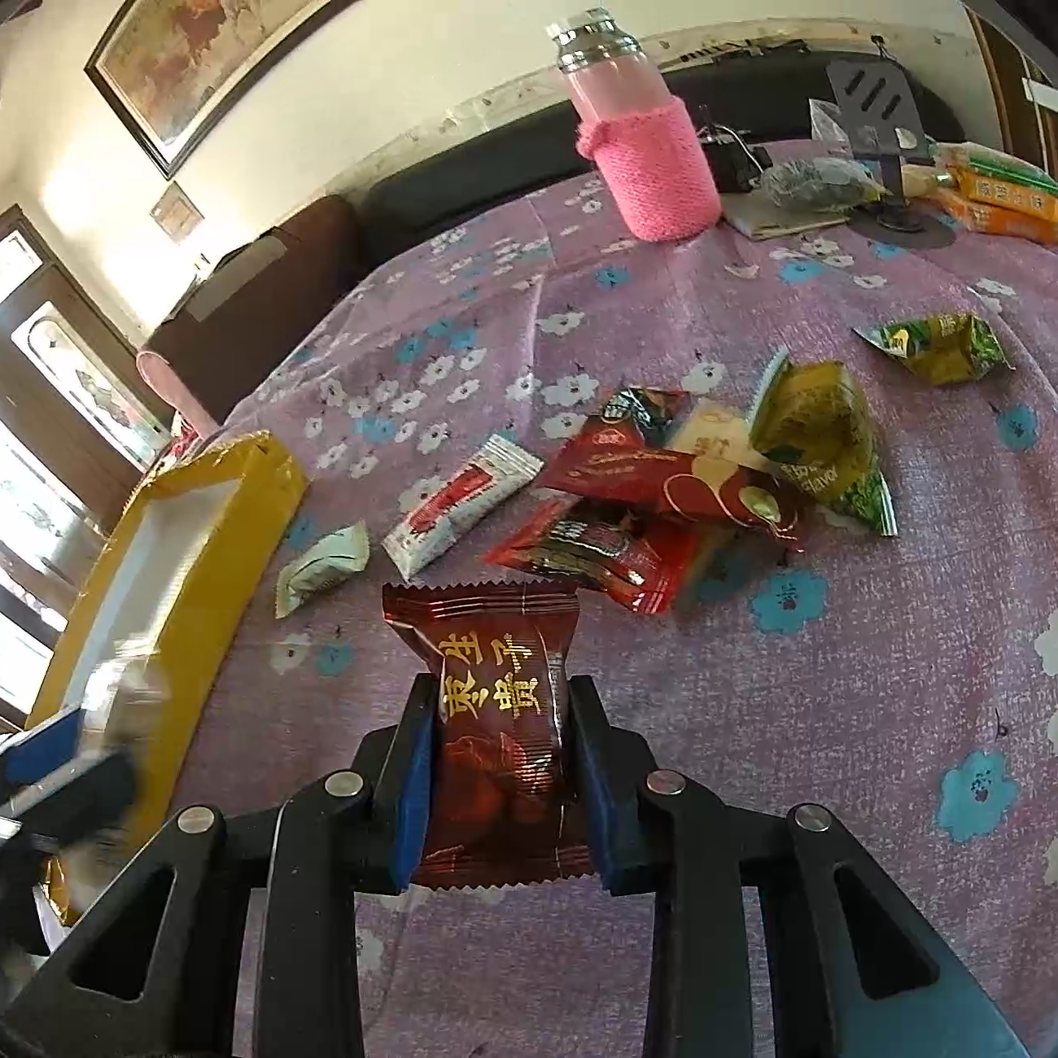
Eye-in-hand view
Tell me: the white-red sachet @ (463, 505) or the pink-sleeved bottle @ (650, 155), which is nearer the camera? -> The white-red sachet
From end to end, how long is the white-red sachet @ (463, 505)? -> 0.072m
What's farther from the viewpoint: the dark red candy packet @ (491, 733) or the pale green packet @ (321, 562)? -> The pale green packet
